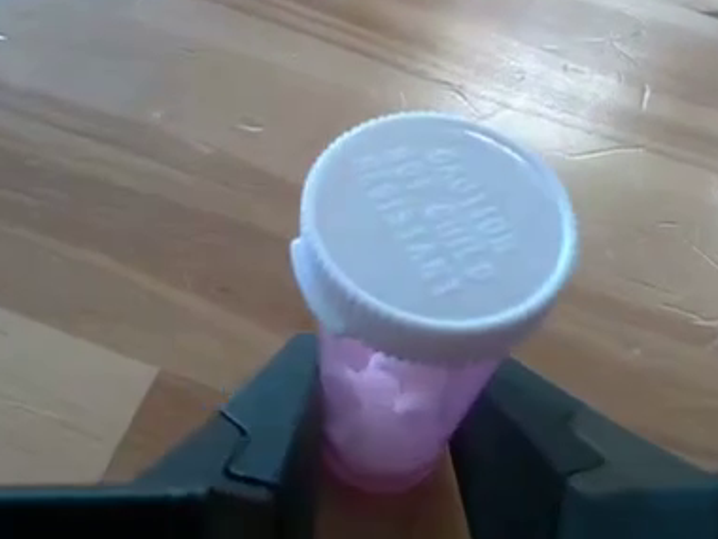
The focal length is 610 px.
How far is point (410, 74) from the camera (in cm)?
16.6
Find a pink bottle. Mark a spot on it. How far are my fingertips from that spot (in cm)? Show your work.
Where the fingertips would meet: pixel (387, 357), depth: about 10.9 cm
Pink bottle: pixel (435, 244), depth: about 5.9 cm
Ahead = object depth - fingertip depth = 5.9 - 10.9 = -5.0 cm
Right of the fingertips: about 0.0 cm
Down from the fingertips: about -1.9 cm
Distance = sqrt(ahead^2 + right^2 + down^2) = sqrt((-5.0)^2 + 0.0^2 + (-1.9)^2) = 5.3 cm
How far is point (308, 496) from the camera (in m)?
0.08
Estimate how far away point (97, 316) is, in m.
0.11
